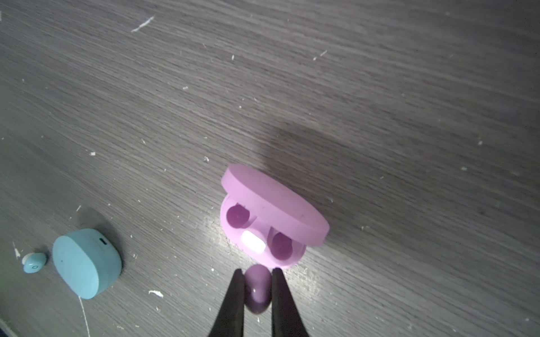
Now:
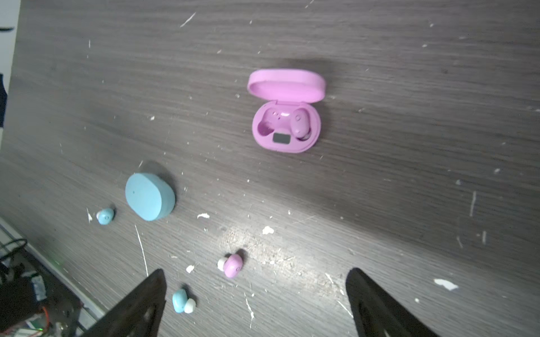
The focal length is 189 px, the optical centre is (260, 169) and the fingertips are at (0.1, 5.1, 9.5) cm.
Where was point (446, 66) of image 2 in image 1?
[485, 205]
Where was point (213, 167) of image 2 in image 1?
[169, 240]
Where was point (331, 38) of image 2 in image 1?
[342, 119]
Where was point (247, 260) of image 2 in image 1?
out of view
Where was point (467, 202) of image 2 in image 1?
out of view
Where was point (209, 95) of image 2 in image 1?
[169, 146]
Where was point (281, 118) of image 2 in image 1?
[258, 220]
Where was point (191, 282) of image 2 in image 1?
out of view
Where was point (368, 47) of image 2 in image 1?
[389, 147]
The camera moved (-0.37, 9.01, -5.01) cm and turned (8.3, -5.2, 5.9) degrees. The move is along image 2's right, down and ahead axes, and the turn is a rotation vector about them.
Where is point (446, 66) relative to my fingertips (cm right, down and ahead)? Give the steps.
Same point in image 1: (485, 205)
Lens distortion: small
With the camera's turn undone = (485, 205) rotated by (-8.3, 5.2, -5.9) degrees = (545, 212)
Shift in y = 212 - 66 = 146 px
Pixels from centre = 212 - 169 = 43 px
Depth = (focal length * move down - pixels from centre * move ahead) / shift = (189 * 9.01 - 43 * (-5.01)) / 146 = (1702.89 - (-215.43)) / 146 = 1918.32 / 146 = 13.1 cm
Right of the camera: about 13.0 cm
Down from the camera: about -6.7 cm
From the fingertips = (right, down, depth) - fingertips = (13.0, -6.7, 13.1) - (0.1, 5.1, 9.5) = (12.9, -11.8, 3.6) cm
Would closing now pinch that exact spot? no
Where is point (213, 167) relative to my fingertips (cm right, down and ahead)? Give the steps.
Same point in image 1: (169, 240)
Lens distortion: small
With the camera's turn undone = (169, 240) rotated by (-8.3, 5.2, -5.9) degrees = (193, 278)
Shift in y = 278 - 167 = 111 px
Pixels from centre = 278 - 169 = 109 px
Depth = (focal length * move down - pixels from centre * move ahead) / shift = (189 * 9.01 - 109 * (-5.01)) / 111 = (1702.89 - (-546.09)) / 111 = 2248.98 / 111 = 20.3 cm
Right of the camera = (x - centre x) * depth / focal length = (213 - 260) * 20.3 / 189 = -5.0 cm
Down from the camera = (y - centre y) * depth / focal length = (167 - 169) * 20.3 / 189 = -0.2 cm
From the fingertips = (right, down, depth) - fingertips = (-5.0, -0.2, 20.3) - (0.1, 5.1, 9.5) = (-5.1, -5.3, 10.8) cm
Would closing now pinch that exact spot? no
